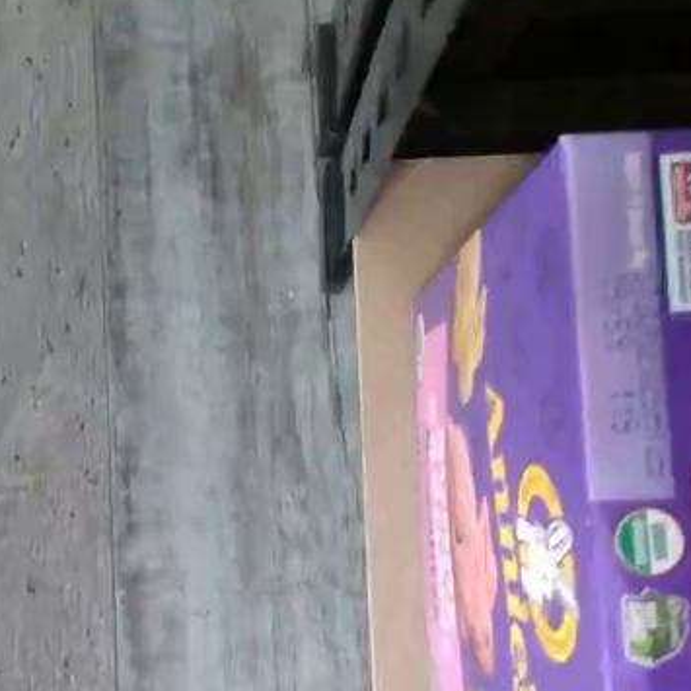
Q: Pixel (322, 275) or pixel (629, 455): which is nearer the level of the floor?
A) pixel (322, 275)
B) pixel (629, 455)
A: A)
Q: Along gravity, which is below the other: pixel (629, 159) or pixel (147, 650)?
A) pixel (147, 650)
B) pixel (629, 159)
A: A)
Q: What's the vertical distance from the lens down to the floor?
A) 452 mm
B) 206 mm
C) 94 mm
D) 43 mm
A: A)
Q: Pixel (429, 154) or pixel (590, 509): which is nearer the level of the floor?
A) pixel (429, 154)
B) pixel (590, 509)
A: A)
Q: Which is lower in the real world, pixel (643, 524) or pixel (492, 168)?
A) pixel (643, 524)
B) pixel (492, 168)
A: B)
